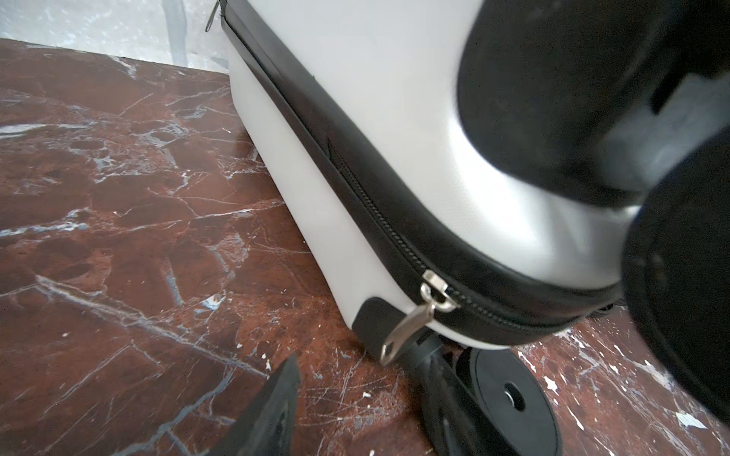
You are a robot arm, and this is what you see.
From the camera's point of view, which is nearer: the surface at (x=416, y=135) or the surface at (x=170, y=29)? Answer in a sentence. -> In the depth comparison of the surface at (x=416, y=135) and the surface at (x=170, y=29), the closer one is the surface at (x=416, y=135).
